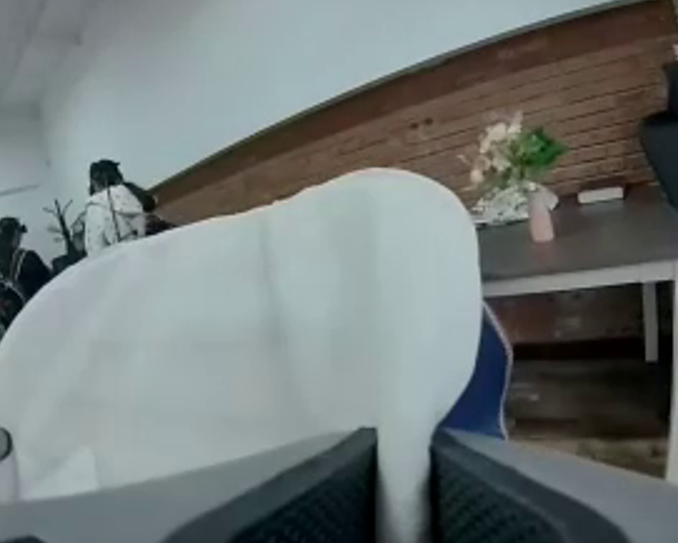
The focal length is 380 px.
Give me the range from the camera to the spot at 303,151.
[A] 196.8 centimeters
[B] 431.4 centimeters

A

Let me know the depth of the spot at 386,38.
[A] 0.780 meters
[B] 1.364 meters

B

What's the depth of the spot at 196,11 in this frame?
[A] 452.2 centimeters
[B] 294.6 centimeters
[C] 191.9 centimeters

C

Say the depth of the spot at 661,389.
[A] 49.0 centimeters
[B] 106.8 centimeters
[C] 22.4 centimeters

B

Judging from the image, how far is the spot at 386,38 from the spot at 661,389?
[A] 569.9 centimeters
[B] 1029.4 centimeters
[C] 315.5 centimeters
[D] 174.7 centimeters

D

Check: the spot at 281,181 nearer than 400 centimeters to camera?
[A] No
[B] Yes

B

